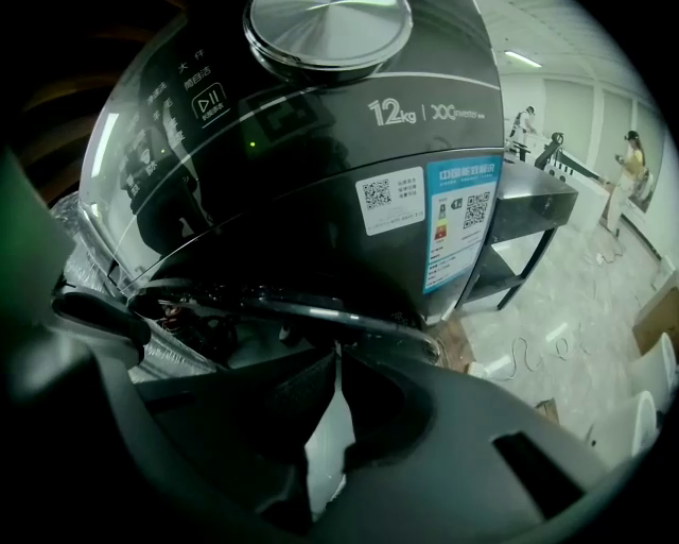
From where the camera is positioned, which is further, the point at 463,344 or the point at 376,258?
the point at 463,344

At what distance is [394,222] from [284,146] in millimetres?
73

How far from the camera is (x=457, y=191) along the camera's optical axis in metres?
0.08

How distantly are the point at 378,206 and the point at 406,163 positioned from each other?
0.03m

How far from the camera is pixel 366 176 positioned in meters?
0.07

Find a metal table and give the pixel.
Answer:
[530,202]

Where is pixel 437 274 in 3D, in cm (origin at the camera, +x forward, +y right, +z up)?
(12.9, 8.8, -0.4)

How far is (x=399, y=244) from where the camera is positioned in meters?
0.10

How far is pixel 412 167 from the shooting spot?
7.2 centimetres

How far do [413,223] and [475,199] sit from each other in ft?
0.17

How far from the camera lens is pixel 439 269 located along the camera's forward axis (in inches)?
4.92

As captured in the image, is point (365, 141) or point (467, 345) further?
point (467, 345)

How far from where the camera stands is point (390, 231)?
0.10m

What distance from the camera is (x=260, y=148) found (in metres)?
0.06

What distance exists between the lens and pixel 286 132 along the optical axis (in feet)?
0.19

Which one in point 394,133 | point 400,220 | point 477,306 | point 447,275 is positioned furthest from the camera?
point 477,306

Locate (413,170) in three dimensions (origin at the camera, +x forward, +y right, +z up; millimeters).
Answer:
(73, 40, 54)

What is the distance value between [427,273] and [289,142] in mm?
133
